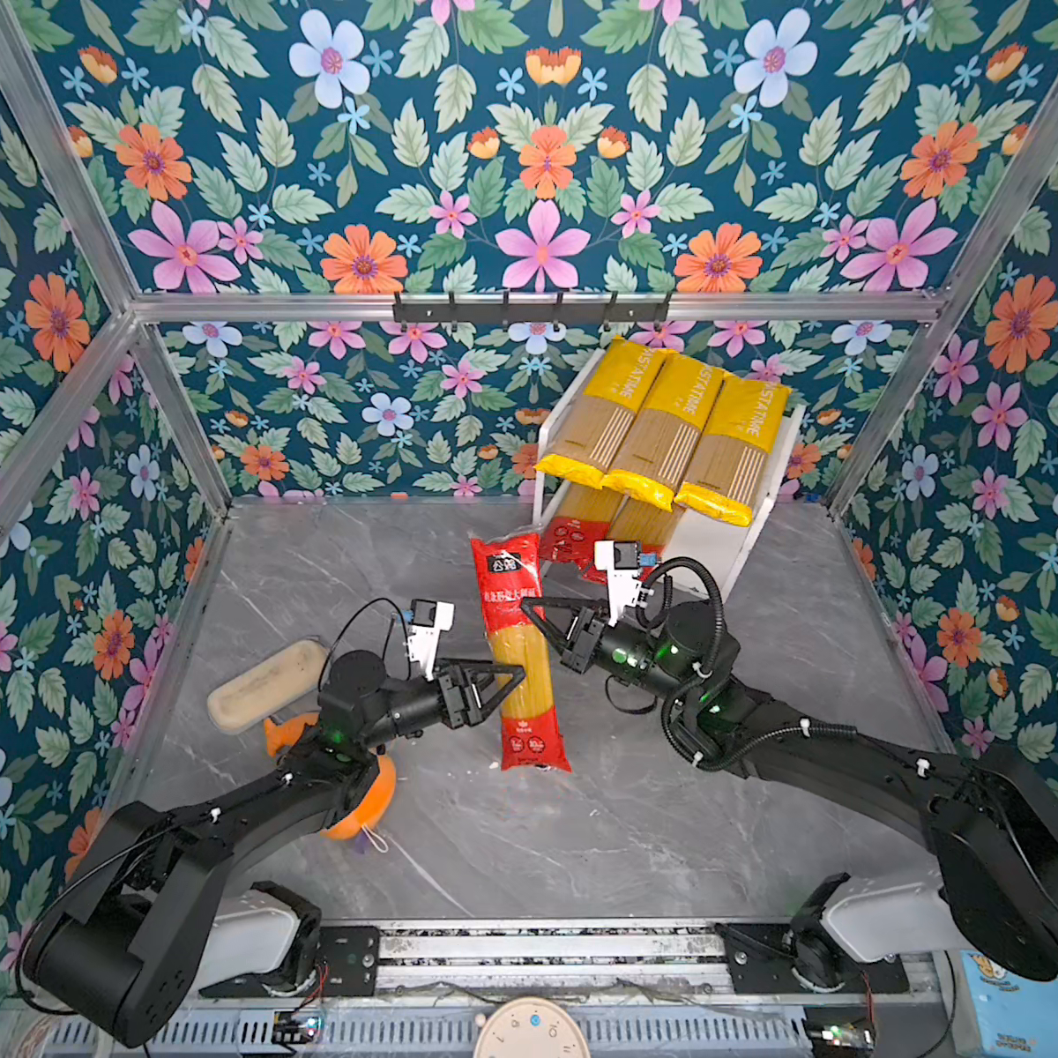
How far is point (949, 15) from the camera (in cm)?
69.9
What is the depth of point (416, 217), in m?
0.86
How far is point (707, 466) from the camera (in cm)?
77.6
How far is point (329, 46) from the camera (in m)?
0.71
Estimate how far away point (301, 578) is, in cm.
112.3
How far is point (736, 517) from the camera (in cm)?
73.4
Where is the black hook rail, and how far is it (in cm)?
(614, 310), 93.6 cm
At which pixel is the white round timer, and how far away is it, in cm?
(526, 1026), 69.4 cm
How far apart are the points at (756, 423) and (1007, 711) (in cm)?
52.7
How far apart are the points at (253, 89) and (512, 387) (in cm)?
52.3
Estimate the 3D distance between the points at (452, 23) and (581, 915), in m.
1.03
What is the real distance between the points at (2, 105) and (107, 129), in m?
0.10
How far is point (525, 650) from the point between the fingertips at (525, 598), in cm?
5.9
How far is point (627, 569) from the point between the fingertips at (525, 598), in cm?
12.4
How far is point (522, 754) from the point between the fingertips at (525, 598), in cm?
18.7
